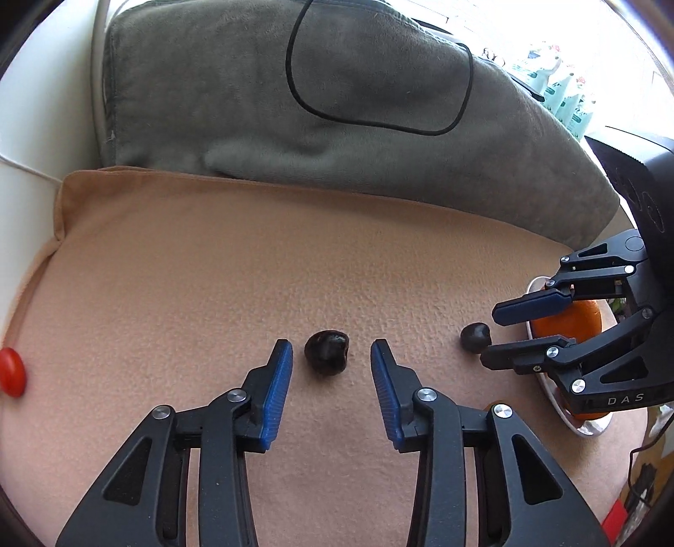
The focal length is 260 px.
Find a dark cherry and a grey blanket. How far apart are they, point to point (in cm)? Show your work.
Dark cherry: pixel (326, 350), depth ≈ 13.0 cm
Grey blanket: pixel (197, 94), depth ≈ 15.6 cm
Gap in the image plane ≈ 22.4 cm
Depth gap = 15.6 - 13.0 = 2.6 cm
Distance = √(gap in the image plane² + depth gap²) = √(22.4² + 2.6²) = 22.6 cm
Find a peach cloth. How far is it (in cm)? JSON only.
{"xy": [169, 287], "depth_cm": 14.4}
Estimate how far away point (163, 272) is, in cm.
15.0
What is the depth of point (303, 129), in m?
0.192
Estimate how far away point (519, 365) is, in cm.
10.8
